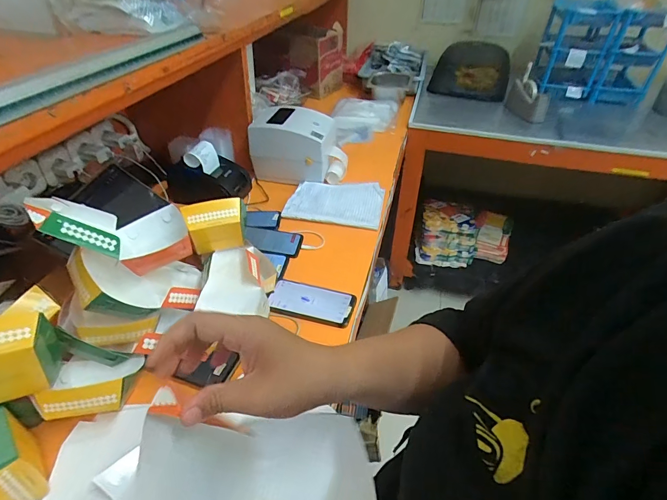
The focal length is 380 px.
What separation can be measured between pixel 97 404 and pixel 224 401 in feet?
1.181

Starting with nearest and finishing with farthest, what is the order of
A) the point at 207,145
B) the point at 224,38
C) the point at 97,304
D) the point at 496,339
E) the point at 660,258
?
the point at 660,258 → the point at 496,339 → the point at 97,304 → the point at 224,38 → the point at 207,145

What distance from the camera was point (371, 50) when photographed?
1917mm

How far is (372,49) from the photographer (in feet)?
6.326

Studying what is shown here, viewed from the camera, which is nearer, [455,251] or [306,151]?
[306,151]

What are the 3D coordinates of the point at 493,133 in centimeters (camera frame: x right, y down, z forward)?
(55.5, -40.3, 130.8)

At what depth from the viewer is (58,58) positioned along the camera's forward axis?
600 millimetres

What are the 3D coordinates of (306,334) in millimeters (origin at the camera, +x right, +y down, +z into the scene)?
(-50, 157, 698)

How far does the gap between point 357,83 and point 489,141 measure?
66.7cm

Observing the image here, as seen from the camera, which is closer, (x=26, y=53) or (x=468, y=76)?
(x=26, y=53)

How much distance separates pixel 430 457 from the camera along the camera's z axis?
0.272m

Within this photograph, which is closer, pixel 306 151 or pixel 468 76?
pixel 306 151

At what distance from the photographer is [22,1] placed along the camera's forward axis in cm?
66.8

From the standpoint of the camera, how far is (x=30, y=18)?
69.3 centimetres

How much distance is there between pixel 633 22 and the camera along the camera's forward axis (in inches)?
60.42

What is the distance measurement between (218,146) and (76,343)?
0.637 metres

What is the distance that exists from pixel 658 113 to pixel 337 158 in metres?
1.452

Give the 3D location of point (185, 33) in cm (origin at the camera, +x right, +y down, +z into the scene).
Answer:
(-28.0, -41.0, 71.3)

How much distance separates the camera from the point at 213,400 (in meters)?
0.266

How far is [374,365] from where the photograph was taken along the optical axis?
31.7cm

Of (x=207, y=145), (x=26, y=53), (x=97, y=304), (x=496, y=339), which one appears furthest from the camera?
(x=207, y=145)

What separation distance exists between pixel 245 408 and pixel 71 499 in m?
0.391

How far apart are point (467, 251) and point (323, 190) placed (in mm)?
1008
